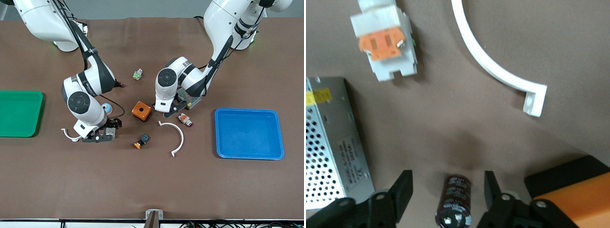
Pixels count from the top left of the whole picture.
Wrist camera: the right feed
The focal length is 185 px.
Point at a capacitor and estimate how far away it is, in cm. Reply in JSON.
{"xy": [455, 204], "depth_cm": 14.4}
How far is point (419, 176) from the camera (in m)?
0.19
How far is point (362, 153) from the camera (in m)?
0.18
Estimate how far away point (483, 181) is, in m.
0.19
